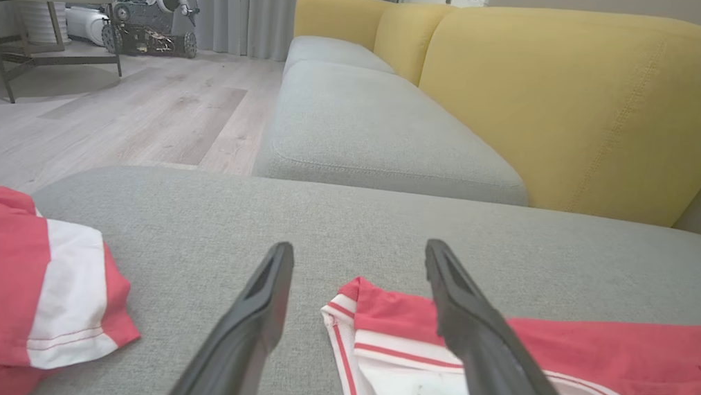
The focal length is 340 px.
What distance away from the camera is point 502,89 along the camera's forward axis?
91.1 cm

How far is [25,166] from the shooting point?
104.6 cm

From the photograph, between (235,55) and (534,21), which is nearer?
(534,21)

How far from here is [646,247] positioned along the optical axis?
429 mm

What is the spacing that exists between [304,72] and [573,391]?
1215mm

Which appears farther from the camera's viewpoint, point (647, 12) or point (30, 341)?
point (647, 12)

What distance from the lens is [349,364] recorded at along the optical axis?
0.210 metres

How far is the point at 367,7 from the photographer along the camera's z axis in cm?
254.4

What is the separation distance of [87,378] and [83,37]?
11.592 feet

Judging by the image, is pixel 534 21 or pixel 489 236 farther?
pixel 534 21

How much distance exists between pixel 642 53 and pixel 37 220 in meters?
0.842

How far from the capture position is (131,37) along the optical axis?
104.17 inches

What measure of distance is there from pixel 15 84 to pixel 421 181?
2160 millimetres

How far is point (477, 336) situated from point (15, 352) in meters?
0.223

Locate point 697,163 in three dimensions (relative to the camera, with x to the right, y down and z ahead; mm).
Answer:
(662, -66, 609)

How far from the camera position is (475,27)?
44.16 inches

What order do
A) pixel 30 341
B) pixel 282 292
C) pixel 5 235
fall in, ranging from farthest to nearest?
pixel 5 235
pixel 30 341
pixel 282 292

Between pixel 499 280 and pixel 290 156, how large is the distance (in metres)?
0.423

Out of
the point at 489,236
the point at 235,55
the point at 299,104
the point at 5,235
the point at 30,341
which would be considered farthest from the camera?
the point at 235,55

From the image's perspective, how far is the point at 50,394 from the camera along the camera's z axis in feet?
0.562

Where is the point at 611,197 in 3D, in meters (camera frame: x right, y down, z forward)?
(0.507, 0.000, 0.636)

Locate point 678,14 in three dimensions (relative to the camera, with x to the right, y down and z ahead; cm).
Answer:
(77.9, -43.8, 77.4)

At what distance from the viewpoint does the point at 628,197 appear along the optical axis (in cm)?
63.5
